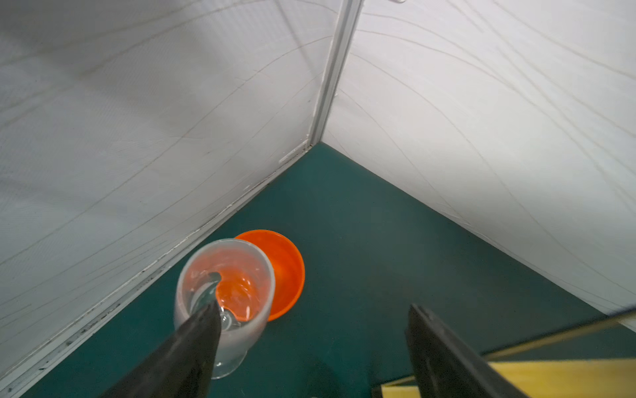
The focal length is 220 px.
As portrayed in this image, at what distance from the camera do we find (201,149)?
31.0 cm

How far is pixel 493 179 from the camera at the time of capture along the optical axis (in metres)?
0.45

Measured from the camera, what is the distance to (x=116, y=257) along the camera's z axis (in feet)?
0.88

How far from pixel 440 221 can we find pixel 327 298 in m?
0.34

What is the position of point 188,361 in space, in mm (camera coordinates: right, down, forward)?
(-40, 51, 71)

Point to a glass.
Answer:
(223, 286)

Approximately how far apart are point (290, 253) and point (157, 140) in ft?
0.67

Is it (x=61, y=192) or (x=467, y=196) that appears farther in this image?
(x=467, y=196)

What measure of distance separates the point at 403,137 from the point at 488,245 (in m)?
0.30

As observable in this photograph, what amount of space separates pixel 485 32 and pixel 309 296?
46.6cm

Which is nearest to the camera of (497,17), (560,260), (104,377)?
(104,377)

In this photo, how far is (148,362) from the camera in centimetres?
6.2

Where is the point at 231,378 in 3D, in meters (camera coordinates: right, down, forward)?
(-0.092, 0.192, 0.245)

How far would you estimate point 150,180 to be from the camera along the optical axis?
0.882 ft

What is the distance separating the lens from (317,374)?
26.7 cm

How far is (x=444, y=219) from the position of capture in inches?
20.71

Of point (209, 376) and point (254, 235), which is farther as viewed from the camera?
point (254, 235)

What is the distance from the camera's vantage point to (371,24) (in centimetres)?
41.0
